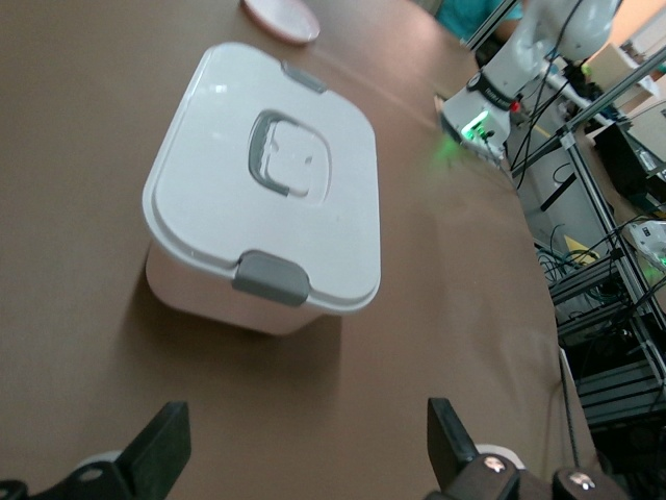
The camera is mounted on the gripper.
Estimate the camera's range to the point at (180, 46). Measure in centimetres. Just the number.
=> 66.6
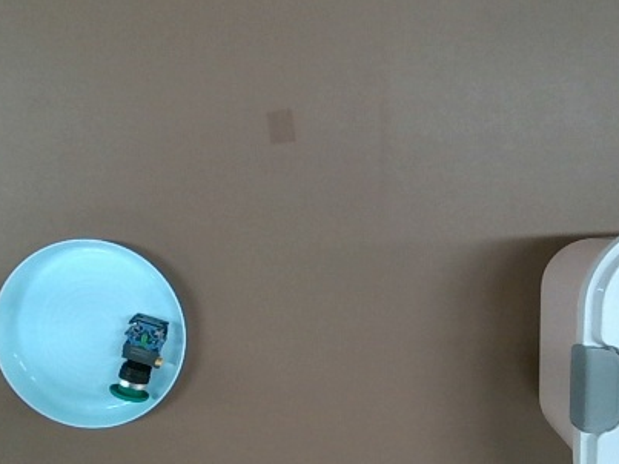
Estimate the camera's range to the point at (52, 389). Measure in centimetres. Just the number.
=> 56.7
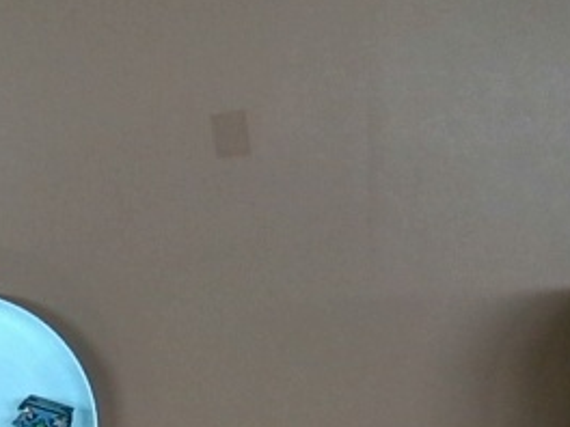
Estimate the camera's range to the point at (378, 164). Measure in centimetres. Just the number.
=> 57.8
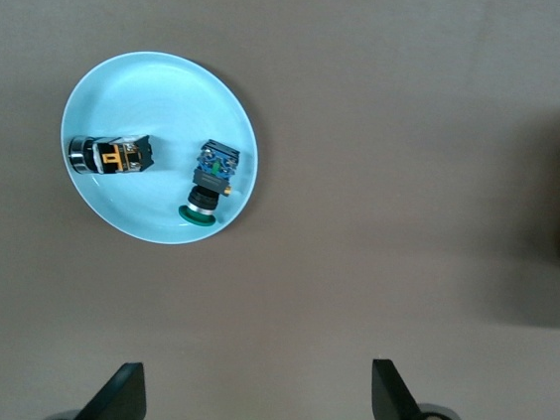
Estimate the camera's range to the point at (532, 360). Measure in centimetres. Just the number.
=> 47.5
